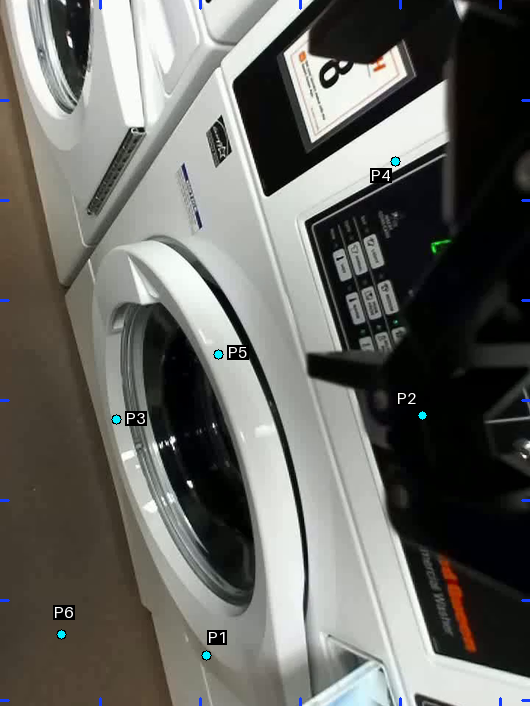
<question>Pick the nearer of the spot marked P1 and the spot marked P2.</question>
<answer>The spot marked P2</answer>
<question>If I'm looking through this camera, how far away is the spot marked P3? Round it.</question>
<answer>35 inches</answer>
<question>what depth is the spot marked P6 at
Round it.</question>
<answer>42 inches</answer>
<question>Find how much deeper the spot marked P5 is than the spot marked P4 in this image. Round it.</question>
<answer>7 inches</answer>
